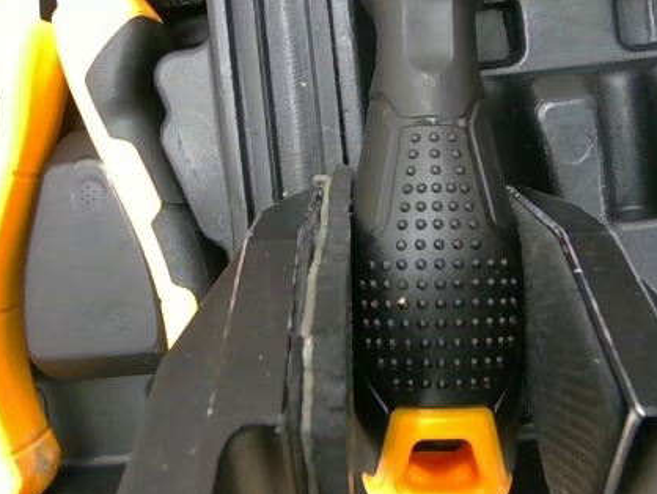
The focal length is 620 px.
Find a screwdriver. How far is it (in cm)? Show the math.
Pixel: (436, 271)
Edge pixels: (360, 160), (497, 160)
Size in pixels = 497 − 360 = 137 px
Physical size ≈ 1.8 cm
Depth = focal length × physical size ÷ size in pixels = 620 × 1.8 ÷ 137 = 8.1 cm
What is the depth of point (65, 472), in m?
0.121
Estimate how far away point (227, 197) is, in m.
0.105
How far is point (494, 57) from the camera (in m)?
0.118
